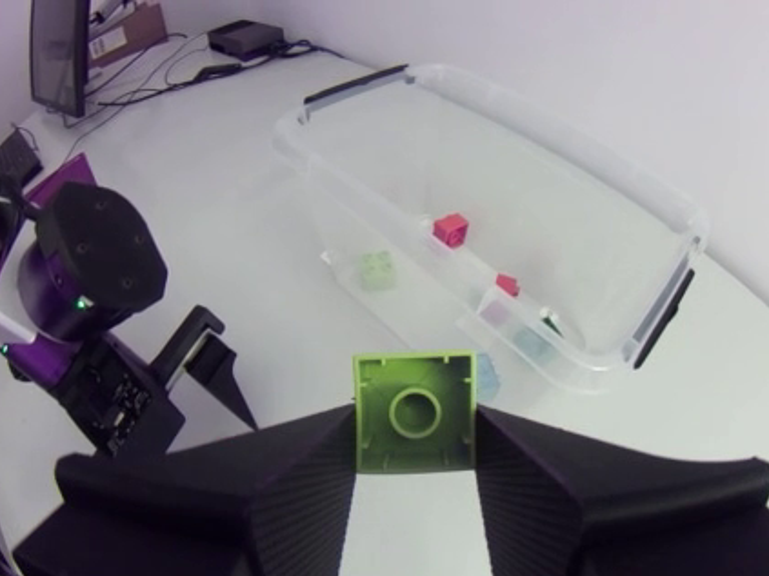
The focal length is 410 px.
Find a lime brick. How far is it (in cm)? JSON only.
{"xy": [415, 404], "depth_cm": 10.1}
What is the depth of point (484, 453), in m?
0.09
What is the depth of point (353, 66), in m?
0.74
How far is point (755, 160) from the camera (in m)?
0.36
